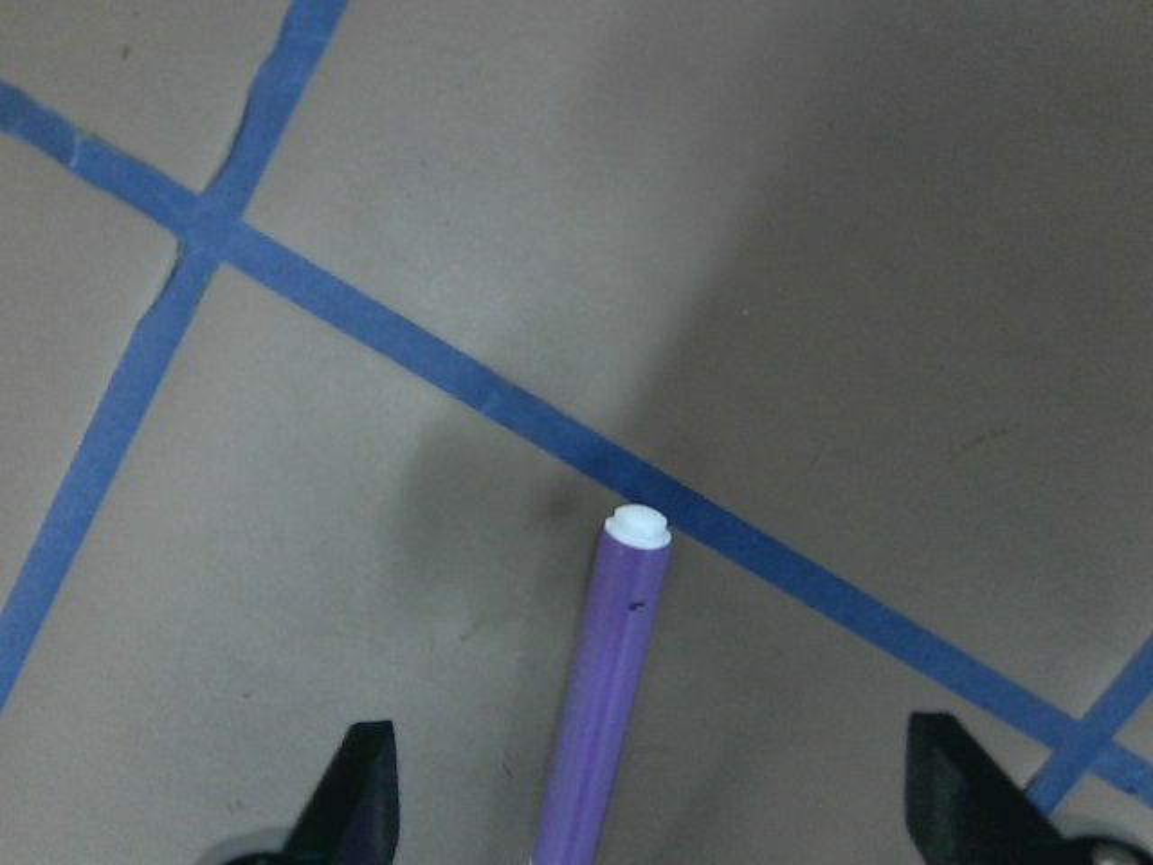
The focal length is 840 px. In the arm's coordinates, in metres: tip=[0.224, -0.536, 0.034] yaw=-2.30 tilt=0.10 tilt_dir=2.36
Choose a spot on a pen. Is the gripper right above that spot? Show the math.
Pen: pixel (604, 701)
Going straight down, the gripper lands at: (637, 657)
Offset right in the picture ≈ -0.008 m
Offset up in the picture ≈ -0.012 m
Picture right, in the arm's axes = (cos(yaw), sin(yaw)) = (cos(-2.30), sin(-2.30)) = (-0.666, -0.746)
Picture up, in the arm's axes = (-sin(yaw), cos(yaw)) = (0.746, -0.666)
Move = offset right · picture right + offset up · picture up = -0.008 · (-0.666, -0.746) + (-0.012) · (0.746, -0.666) = (-0.004, 0.014) m
Goal = tip + move = (0.224, -0.536) + (-0.004, 0.014) = (0.220, -0.522) m
Distance to move = √((-0.004)² + 0.014²) = 0.015 m
Lined up (within 0.02 m)? 0.015 < 0.02, so yes
